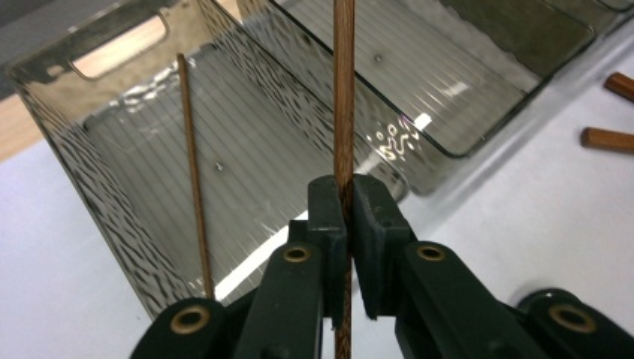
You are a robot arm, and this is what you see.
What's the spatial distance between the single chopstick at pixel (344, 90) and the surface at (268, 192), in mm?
roughly 191 mm

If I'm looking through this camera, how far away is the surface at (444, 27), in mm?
roughly 328 mm

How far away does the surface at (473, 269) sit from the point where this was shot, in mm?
roughly 242 mm

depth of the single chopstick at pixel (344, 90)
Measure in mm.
roughly 88 mm

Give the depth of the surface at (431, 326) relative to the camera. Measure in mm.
roughly 55 mm

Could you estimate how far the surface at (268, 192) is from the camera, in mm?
roughly 270 mm

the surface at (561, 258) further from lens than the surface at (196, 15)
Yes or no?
no

